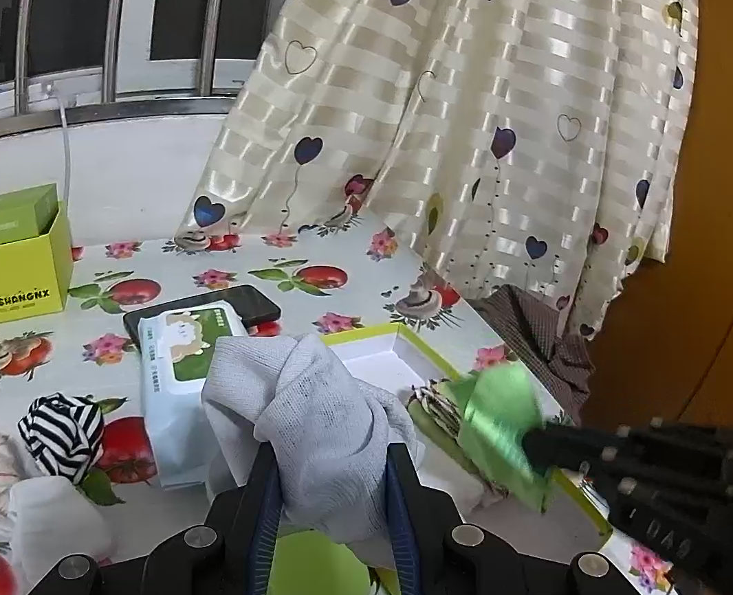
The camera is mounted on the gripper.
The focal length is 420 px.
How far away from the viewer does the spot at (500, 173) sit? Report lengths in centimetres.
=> 78.2
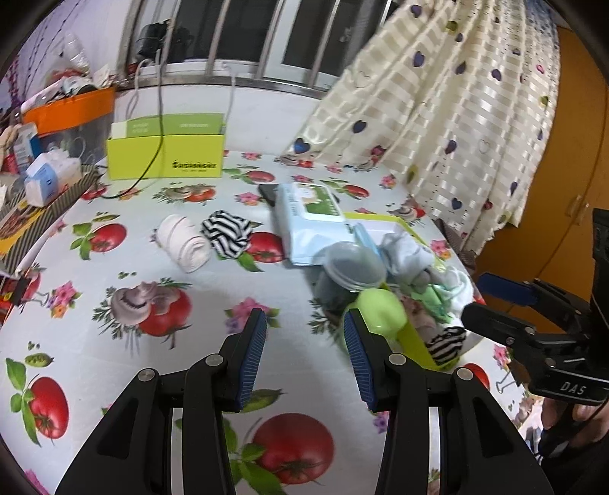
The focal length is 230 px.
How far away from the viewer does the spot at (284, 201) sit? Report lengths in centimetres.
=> 31.9
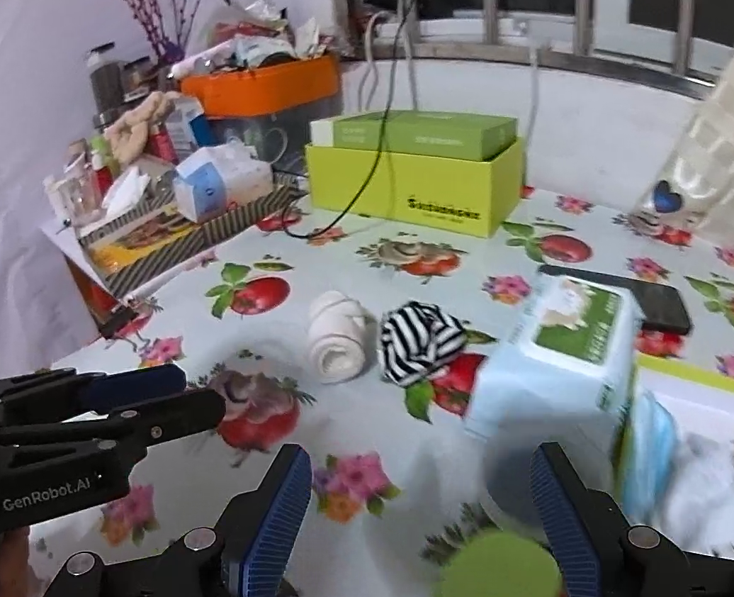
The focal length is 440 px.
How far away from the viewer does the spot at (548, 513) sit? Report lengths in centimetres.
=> 9.1
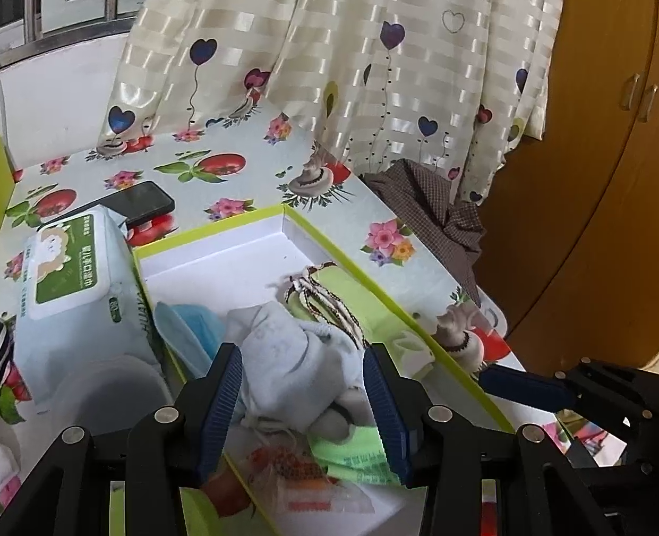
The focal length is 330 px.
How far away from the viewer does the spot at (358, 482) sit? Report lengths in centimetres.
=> 14.6
